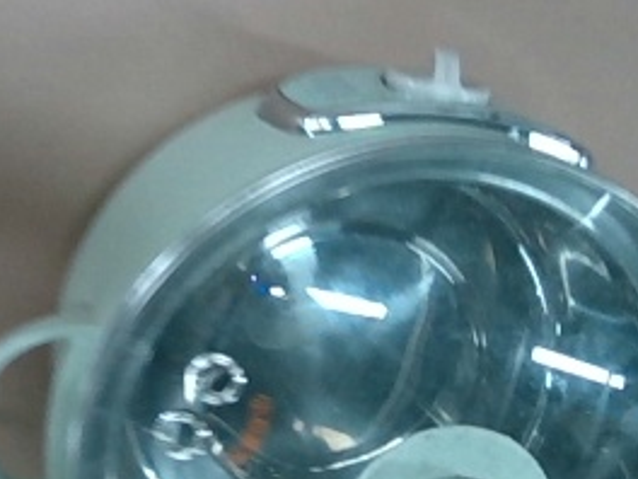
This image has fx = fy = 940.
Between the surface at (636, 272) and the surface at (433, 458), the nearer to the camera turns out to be the surface at (433, 458).
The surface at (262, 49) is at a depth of 418 millimetres.
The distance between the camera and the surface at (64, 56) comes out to 394 millimetres.
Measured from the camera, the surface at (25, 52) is 389 millimetres away.
